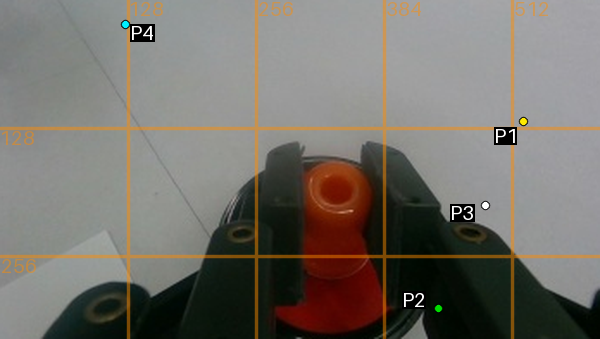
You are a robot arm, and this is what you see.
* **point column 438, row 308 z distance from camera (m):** 0.07
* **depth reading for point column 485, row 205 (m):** 0.14
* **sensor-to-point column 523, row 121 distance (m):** 0.17
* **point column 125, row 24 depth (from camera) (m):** 0.21
